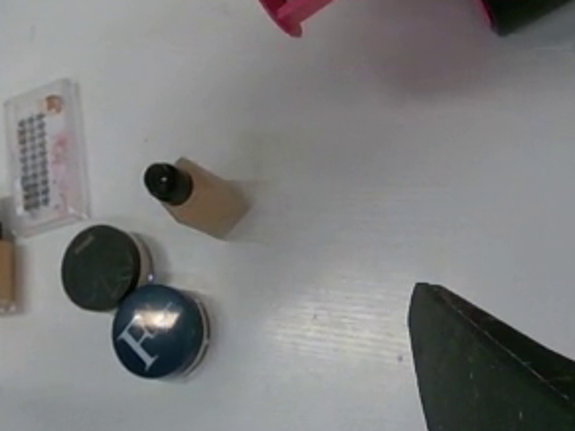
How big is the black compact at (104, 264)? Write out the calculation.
Physical size ≈ 6.6 cm
Endpoints: (67, 296), (137, 238)
Size in pixels = sqrt((137 - 67)^2 + (296 - 238)^2) = 91 px
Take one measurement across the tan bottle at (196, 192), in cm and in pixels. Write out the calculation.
Physical size ≈ 3.5 cm
Endpoints: (180, 222), (207, 173)
Size in pixels = sqrt((207 - 180)^2 + (222 - 173)^2) = 56 px
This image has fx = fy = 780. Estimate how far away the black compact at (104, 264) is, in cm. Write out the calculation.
Depth = focal length * physical size / size in pixels = 780 * 6.6 / 91 = 56.6 cm
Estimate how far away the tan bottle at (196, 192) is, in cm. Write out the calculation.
Depth = focal length * physical size / size in pixels = 780 * 3.5 / 56 = 48.8 cm
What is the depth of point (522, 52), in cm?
47.9
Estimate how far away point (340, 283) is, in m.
0.497
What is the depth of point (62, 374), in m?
0.573
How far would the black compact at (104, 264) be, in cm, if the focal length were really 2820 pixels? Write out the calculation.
Depth = focal length * physical size / size in pixels = 2820 * 6.6 / 91 = 204.5 cm
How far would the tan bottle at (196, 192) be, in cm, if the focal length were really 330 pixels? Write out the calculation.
Depth = focal length * physical size / size in pixels = 330 * 3.5 / 56 = 20.6 cm
